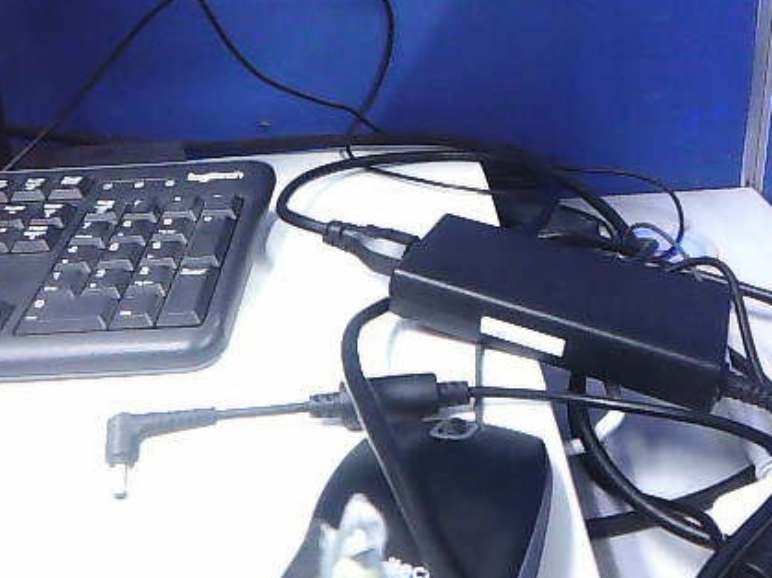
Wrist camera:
Prompt: Roughly how long would you say the black power brick at <607, 317> is, in inches?
Response: Roughly 5.2 in.

Prompt: Checking: how far is the black power brick at <607, 317> from my camera right now, in inches?
Response: Looks like 13.1 in.

